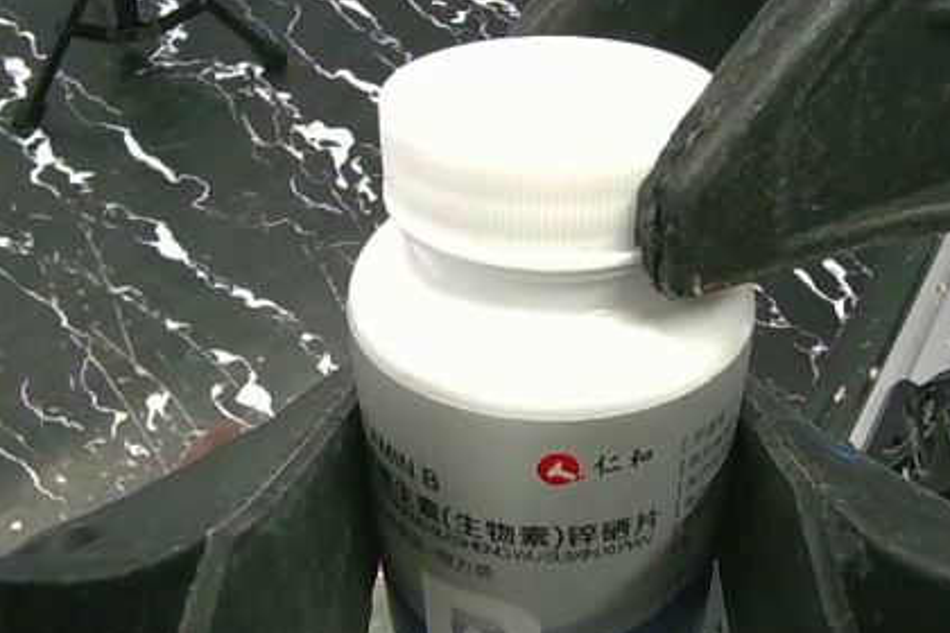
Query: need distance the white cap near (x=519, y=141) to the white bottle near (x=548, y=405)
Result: Around 2.7 centimeters
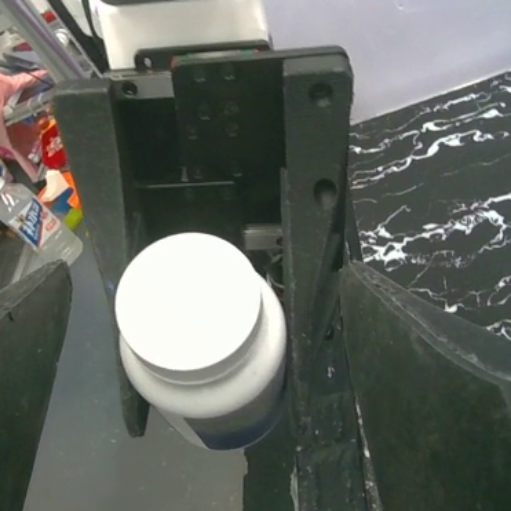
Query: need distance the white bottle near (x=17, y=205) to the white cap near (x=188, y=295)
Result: Around 76.3 centimeters
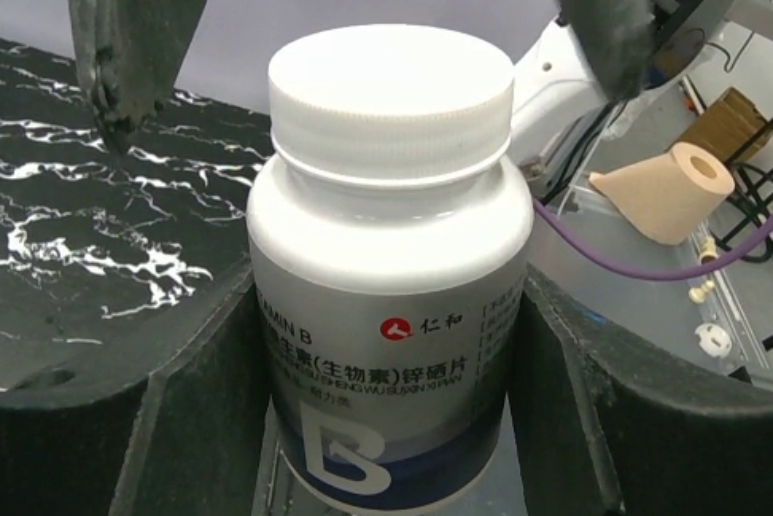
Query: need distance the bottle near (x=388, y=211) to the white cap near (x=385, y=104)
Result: Around 1.6 centimeters
